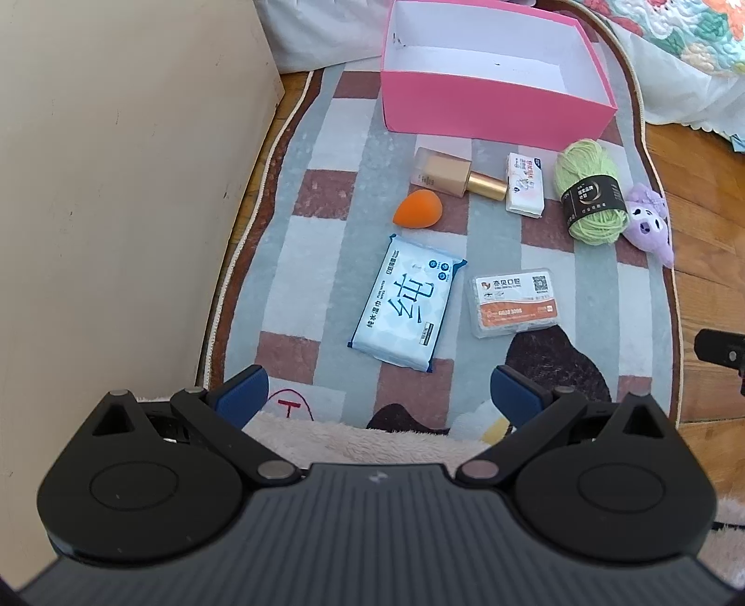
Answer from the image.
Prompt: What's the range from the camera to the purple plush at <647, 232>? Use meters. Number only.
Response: 0.320

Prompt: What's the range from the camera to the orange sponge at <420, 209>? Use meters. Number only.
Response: 0.348

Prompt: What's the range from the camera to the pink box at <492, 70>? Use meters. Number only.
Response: 0.435

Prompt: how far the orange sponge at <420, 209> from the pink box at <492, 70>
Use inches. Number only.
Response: 11.7

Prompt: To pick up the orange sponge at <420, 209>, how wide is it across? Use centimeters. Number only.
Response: 4.8

